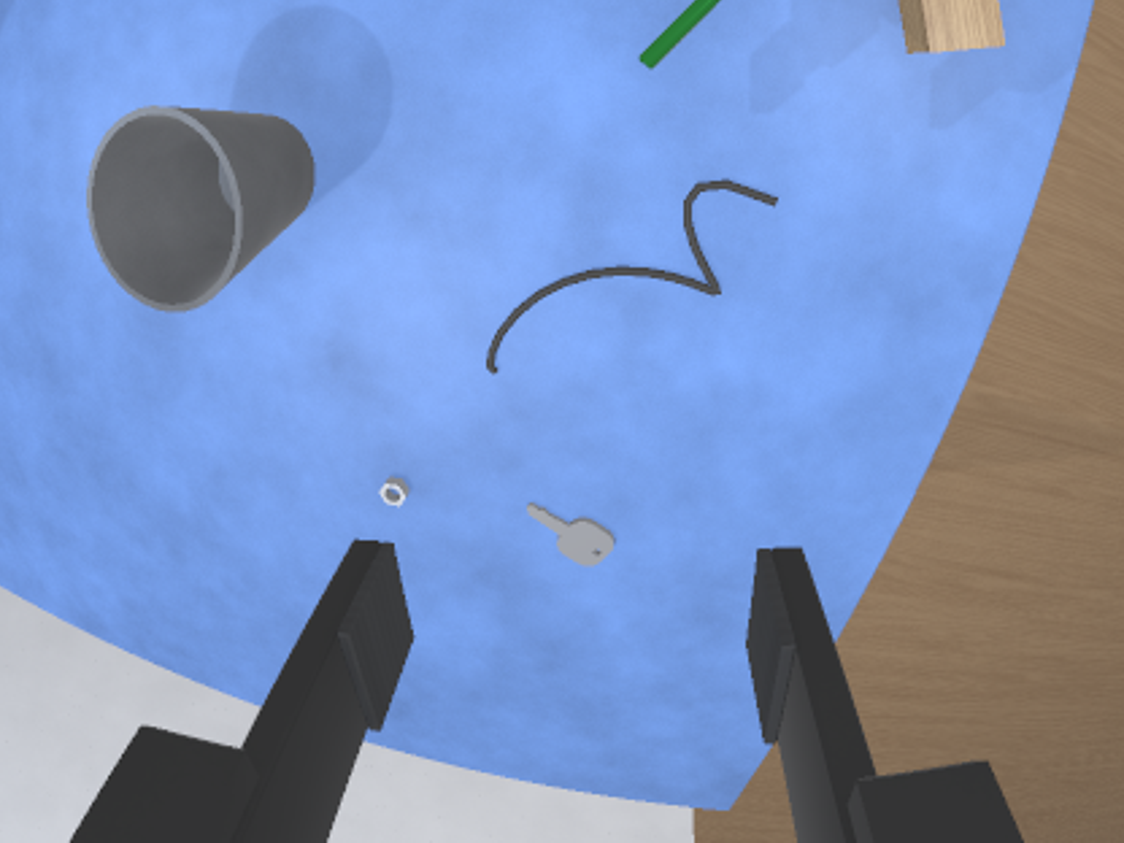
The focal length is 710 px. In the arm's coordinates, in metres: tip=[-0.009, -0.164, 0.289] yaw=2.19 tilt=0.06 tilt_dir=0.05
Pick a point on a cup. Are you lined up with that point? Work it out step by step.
Cup: at (185, 198)
Spot straight below the gripper: (624, 273)
Gap right in the picture ≈ -0.191 m
Gap up in the picture ≈ 0.044 m
Picture right, in the arm's axes = (cos(yaw), sin(yaw)) = (cos(2.19), sin(2.19)) = (-0.580, 0.814)
Picture up, in the arm's axes = (-sin(yaw), cos(yaw)) = (-0.814, -0.580)
Move = gap right × picture right + gap up × picture up = -0.191 × (-0.580, 0.814) + 0.044 × (-0.814, -0.580) = (0.075, -0.181) m
Goal = tip + move = (-0.009, -0.164) + (0.075, -0.181) = (0.066, -0.345) m
Distance to move = √(0.075² + (-0.181)²) = 0.196 m
Lined up (within 0.02 m)? 0.196 ≥ 0.02, so no
